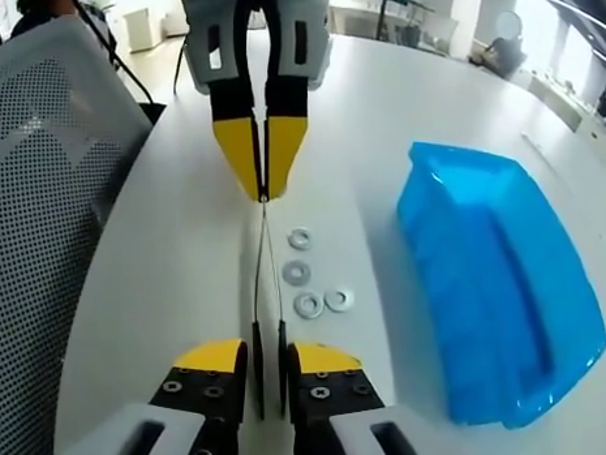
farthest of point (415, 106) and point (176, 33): point (176, 33)
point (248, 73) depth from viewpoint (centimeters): 12.5
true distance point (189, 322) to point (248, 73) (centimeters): 13.3
